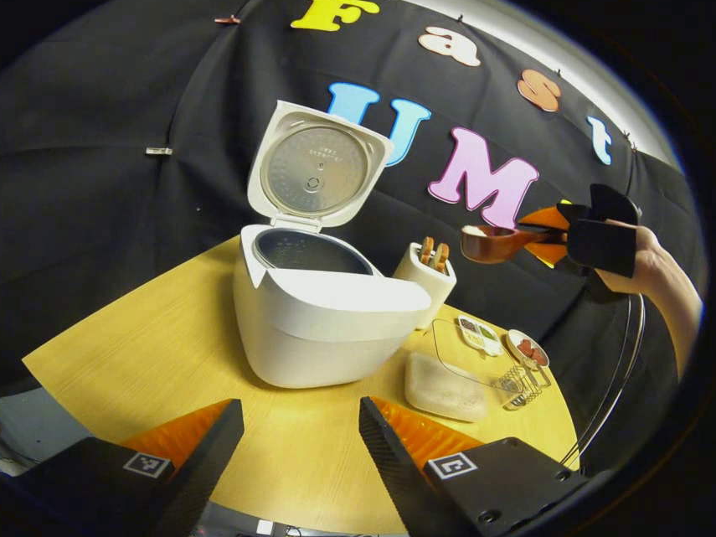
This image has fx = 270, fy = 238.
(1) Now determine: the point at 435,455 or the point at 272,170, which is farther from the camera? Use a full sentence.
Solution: Checking the point at 435,455 against the point at 272,170, the farther from the camera turns out to be the point at 272,170.
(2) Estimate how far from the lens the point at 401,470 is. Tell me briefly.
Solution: The point at 401,470 lies at roughly 7.5cm from the camera.
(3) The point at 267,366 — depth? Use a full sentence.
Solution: The distance from the camera to the point at 267,366 is 28.8cm.
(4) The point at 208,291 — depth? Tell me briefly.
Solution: The depth of the point at 208,291 is 45.4cm.
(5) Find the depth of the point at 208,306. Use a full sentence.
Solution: The z-distance from the camera to the point at 208,306 is 41.9cm.
